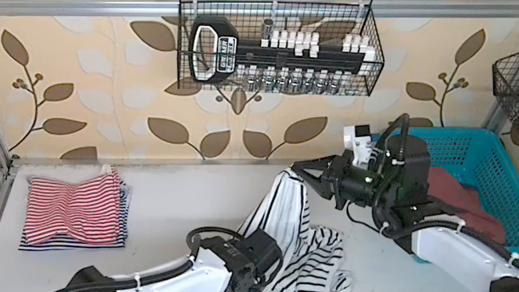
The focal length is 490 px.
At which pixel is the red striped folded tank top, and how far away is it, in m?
(90, 212), 1.098 m
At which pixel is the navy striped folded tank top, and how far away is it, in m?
(126, 190), 1.160 m
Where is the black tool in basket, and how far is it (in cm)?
(215, 50), 85.0 cm
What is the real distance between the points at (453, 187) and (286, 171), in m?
0.504
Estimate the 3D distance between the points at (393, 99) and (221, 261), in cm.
69.9
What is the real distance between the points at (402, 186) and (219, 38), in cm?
38.4
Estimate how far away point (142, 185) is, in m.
1.188
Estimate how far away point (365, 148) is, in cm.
84.8
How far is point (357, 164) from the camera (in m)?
0.824
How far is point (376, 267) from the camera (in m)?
1.030
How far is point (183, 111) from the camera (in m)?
1.139
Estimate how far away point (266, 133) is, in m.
1.201
